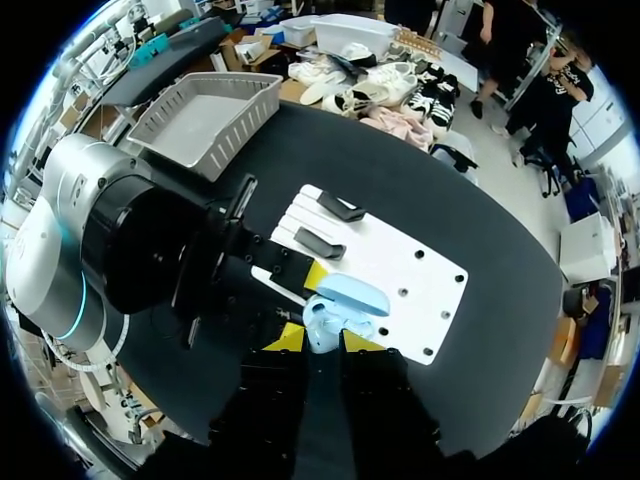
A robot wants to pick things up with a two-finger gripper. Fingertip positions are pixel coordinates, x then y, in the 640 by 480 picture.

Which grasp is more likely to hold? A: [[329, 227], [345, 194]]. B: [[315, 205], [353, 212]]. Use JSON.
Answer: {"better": "A", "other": "finger_hits_object"}

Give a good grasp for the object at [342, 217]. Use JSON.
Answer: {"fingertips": [[332, 224], [346, 199]]}

